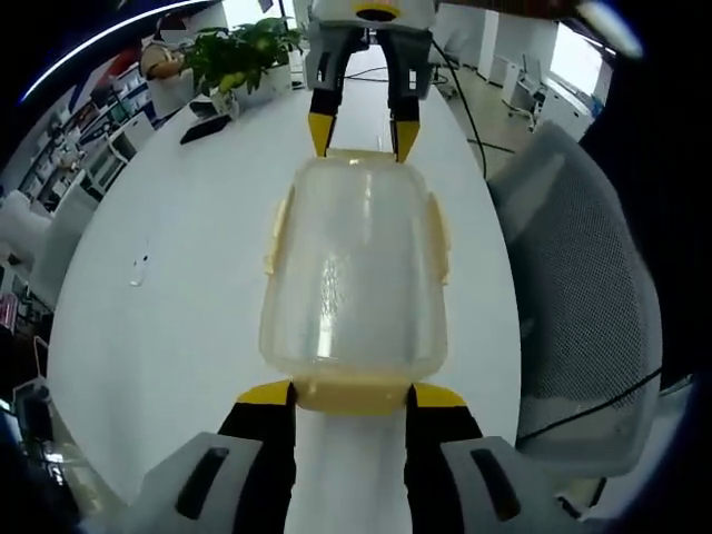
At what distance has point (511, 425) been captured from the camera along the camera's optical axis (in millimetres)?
177

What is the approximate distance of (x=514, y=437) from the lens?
0.556 feet

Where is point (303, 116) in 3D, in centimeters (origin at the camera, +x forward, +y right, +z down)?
(45.6, -11.6, -37.5)

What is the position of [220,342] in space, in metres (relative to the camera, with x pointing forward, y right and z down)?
(0.237, -0.154, 0.078)

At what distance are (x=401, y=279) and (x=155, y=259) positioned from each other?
15.79 inches

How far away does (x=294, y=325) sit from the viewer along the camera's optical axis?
5.15 inches

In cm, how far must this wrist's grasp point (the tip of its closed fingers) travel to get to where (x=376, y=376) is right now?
1.8

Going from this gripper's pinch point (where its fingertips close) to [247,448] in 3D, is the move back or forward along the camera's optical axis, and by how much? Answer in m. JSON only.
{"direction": "back", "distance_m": 0.072}

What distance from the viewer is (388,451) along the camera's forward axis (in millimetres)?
182

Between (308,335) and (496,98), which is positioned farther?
(496,98)

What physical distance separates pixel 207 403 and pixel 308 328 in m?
0.199

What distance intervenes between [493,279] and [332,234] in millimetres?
217

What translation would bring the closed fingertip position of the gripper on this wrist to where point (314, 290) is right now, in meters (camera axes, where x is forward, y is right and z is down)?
(0.015, -0.020, -0.041)

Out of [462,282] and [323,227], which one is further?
[462,282]

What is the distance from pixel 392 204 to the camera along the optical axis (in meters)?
0.168

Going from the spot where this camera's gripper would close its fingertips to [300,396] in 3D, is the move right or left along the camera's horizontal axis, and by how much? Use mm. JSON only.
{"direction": "left", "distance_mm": 24}

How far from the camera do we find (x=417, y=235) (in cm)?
15.7

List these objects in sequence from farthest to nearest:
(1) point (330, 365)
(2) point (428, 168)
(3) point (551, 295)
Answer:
(2) point (428, 168)
(3) point (551, 295)
(1) point (330, 365)

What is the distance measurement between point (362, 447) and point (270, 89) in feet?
2.679

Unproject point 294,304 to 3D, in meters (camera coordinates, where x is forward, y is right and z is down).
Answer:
(0.136, -0.034, 0.017)

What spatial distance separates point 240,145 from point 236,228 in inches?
10.20

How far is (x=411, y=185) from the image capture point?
17.8cm

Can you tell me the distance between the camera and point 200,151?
439mm

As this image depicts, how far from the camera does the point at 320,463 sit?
0.583ft

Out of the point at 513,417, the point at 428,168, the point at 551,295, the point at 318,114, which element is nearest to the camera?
the point at 318,114

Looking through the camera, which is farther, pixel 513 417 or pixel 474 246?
pixel 474 246

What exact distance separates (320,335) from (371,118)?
48.6 cm
